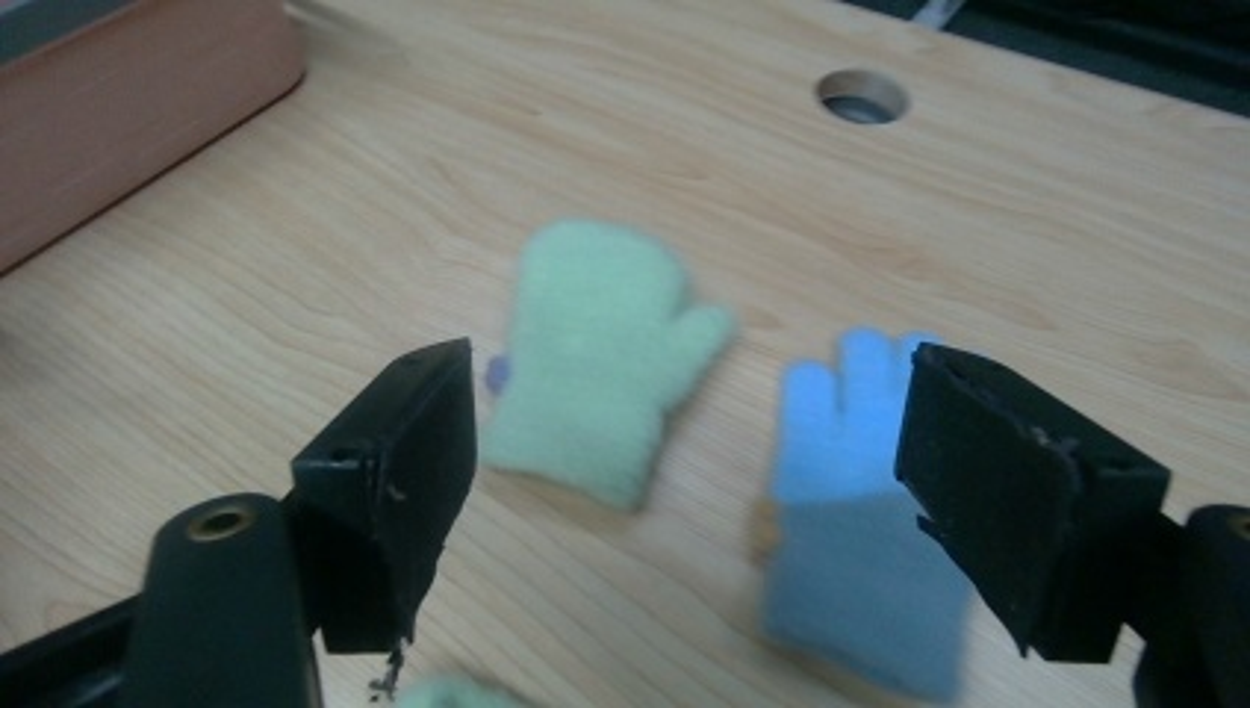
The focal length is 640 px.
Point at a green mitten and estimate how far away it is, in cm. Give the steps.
Pixel: (614, 346)
Endpoints: (510, 331), (690, 389)
Apparent size = √((690 − 510)² + (389 − 331)²) = 189 px
Physical size ≈ 7.0 cm
Distance = focal length × physical size / apparent size = 640 × 7.0 / 189 = 23.7 cm
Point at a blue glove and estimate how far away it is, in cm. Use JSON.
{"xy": [865, 591], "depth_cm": 18.6}
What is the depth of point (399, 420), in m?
0.074
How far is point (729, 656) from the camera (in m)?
0.193
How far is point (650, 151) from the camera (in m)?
0.321
